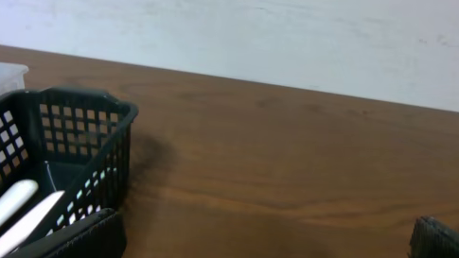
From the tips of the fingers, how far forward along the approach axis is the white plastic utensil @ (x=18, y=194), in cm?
16.5 centimetres.

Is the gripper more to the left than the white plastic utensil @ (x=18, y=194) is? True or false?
False.

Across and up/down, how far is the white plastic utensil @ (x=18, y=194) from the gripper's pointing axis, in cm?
Left: 23.8 centimetres and down: 11.1 centimetres.

